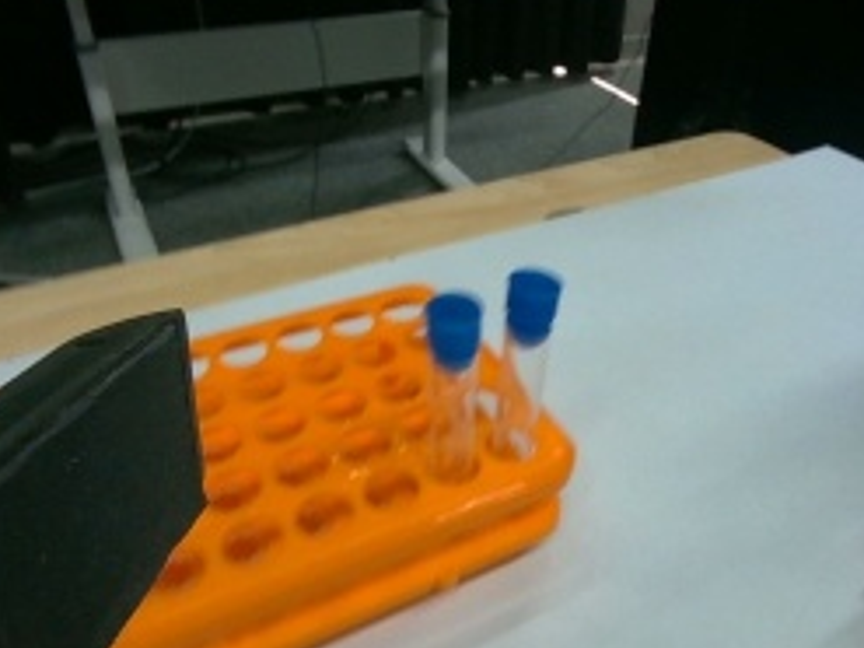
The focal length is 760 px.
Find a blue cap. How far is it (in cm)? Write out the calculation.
Position in the image: (452, 309)
Opposite edges: (452, 295), (452, 369)
Span in the image = 369 - 295 = 74 px
True span ~ 2.1 cm
Distance from the camera = focal length * true span / span in the image = 760 * 2.1 / 74 = 21.6 cm
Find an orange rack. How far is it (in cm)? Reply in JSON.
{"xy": [334, 534], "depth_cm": 22.9}
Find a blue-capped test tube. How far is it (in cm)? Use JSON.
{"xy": [536, 288], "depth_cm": 22.1}
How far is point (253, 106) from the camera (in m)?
2.132
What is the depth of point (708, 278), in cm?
45.2
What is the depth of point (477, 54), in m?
2.400
